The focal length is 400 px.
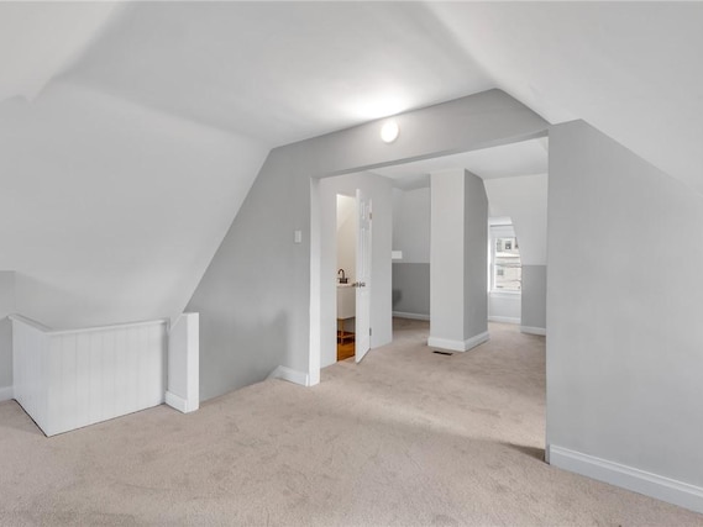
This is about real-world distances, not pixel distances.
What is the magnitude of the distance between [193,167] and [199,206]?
0.51 meters

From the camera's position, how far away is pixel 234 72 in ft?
7.55

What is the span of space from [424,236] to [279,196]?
14.9 feet

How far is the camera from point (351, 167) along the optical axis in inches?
132

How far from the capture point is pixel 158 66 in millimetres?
2213

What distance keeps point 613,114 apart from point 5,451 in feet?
11.5

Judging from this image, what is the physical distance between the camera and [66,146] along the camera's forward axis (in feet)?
8.94

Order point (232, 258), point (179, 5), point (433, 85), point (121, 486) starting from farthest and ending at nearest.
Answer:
1. point (232, 258)
2. point (433, 85)
3. point (121, 486)
4. point (179, 5)

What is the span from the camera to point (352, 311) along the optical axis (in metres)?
5.76

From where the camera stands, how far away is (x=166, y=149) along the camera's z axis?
3199 mm

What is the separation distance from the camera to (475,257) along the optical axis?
5562 millimetres

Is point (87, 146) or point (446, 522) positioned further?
point (87, 146)

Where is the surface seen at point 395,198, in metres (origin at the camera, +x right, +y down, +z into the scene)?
(0.87, -1.29, 7.82)

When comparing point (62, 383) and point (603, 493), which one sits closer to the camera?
point (603, 493)

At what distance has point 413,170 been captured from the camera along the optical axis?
5310 mm

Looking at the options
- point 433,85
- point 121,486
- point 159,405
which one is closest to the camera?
point 121,486

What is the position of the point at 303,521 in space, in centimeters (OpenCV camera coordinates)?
(-22, 118, 180)

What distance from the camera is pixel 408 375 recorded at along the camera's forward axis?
404 centimetres

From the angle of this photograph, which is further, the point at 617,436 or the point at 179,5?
the point at 617,436

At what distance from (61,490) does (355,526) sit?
59.7 inches

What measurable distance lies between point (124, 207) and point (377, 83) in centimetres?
243

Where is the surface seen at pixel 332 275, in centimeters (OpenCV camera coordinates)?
(-21, 14, 447)

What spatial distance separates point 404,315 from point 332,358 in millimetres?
3840
